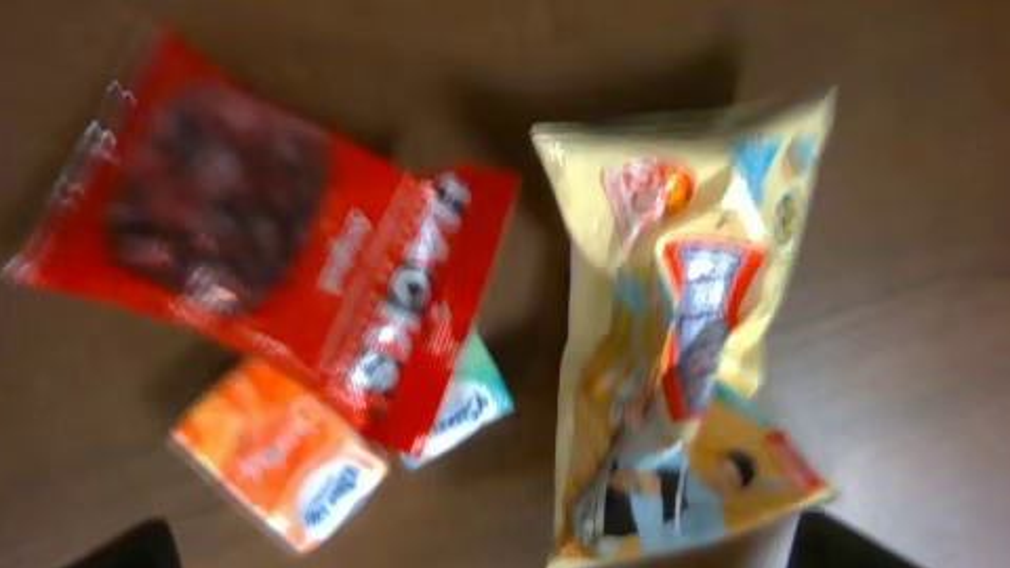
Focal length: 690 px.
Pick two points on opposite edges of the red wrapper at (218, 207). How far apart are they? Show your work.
Actual size ≈ 17.6 cm
Endpoints: (78, 146), (473, 320)
Size in the image = √((473 - 78)² + (320 - 146)²) = 432 px
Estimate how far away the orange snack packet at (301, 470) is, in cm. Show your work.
Actual size ≈ 7.6 cm
Endpoints: (212, 390), (350, 514)
Size in the image = √((350 - 212)² + (514 - 390)²) = 186 px
Depth = focal length × actual size / size in the image = 690 × 7.6 / 186 = 28.2 cm
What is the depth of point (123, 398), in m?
0.29
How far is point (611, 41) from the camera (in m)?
0.31
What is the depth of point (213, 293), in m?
0.25
